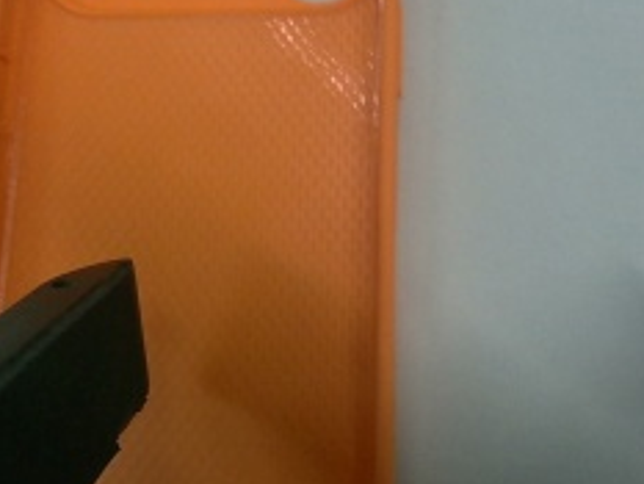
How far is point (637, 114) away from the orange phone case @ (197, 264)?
3.5 in

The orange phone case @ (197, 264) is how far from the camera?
4.6 in

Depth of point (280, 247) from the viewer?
4.5 in

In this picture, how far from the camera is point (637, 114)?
4.4 in

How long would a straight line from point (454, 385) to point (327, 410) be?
0.9 in

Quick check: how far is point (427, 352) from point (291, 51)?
2.6 in

